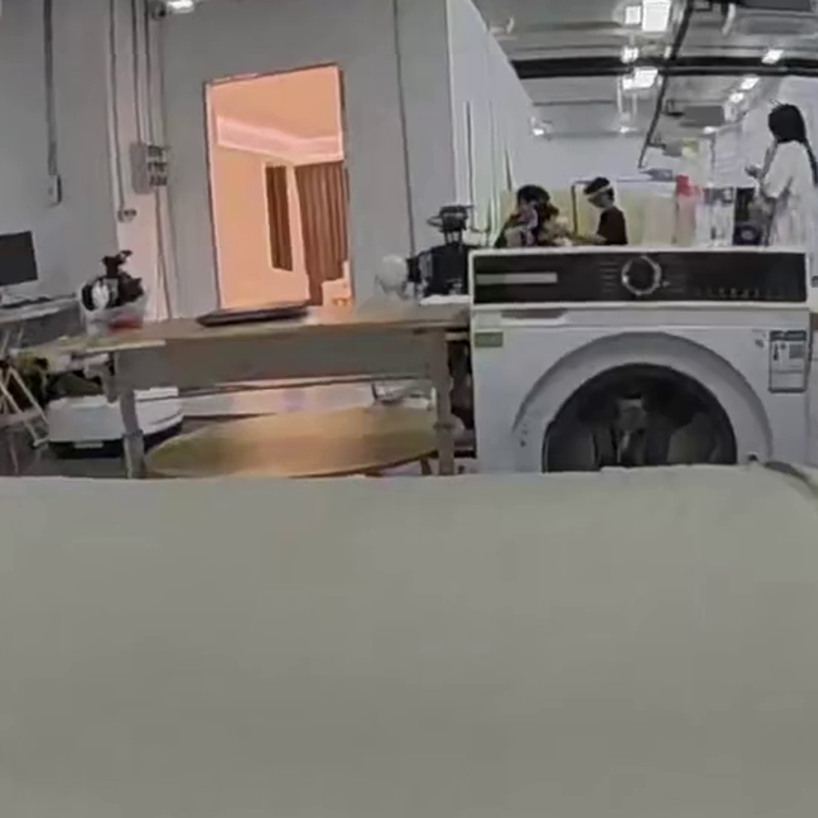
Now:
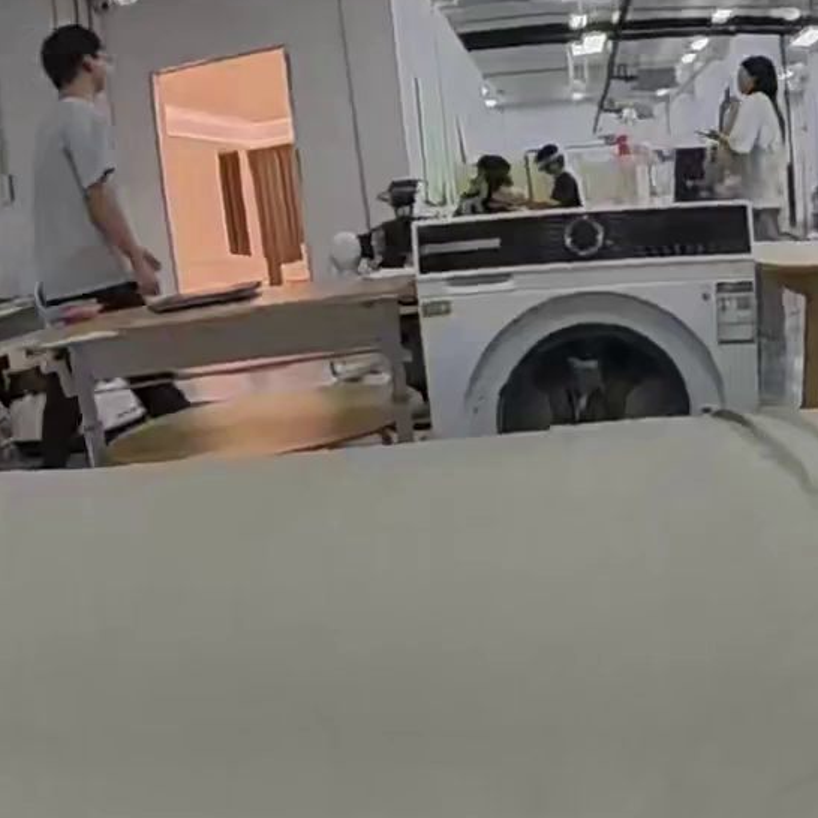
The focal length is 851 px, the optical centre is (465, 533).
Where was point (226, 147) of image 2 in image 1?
[275, 161]
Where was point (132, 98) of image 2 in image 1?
[184, 106]
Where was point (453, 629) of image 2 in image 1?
[514, 677]
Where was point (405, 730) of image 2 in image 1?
[469, 781]
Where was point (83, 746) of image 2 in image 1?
[132, 777]
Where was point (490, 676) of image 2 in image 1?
[554, 729]
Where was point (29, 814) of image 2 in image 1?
out of view
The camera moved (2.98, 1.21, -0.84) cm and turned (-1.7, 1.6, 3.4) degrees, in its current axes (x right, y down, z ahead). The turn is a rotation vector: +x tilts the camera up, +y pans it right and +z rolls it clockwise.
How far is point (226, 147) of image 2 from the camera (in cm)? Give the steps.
Same point in image 1: (275, 161)
Lens distortion: too large to triangulate
Depth ~ 642.3 cm
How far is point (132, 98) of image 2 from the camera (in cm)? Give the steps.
Same point in image 1: (184, 106)
Lens distortion: too large to triangulate
Depth ~ 574.2 cm
